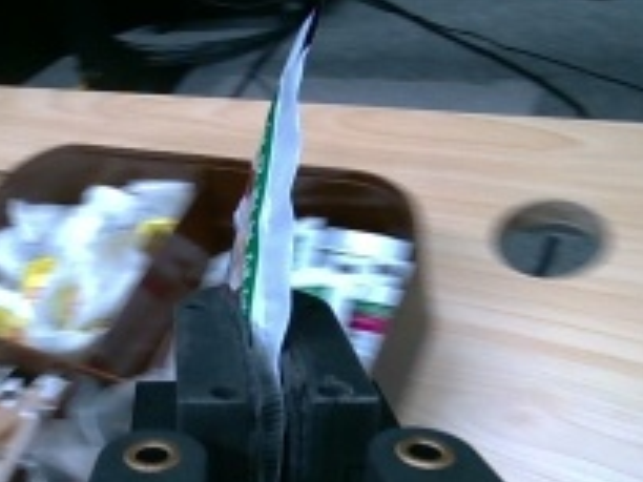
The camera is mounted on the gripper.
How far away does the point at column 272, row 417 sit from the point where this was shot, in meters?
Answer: About 0.087 meters.
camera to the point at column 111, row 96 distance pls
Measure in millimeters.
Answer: Somewhere near 534 millimeters.
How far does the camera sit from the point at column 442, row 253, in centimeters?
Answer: Depth: 36.1 centimeters.
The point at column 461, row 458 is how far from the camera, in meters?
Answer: About 0.072 meters from the camera.
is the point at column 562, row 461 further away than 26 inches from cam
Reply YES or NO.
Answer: NO.
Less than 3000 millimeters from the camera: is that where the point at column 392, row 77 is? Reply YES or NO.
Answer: YES.
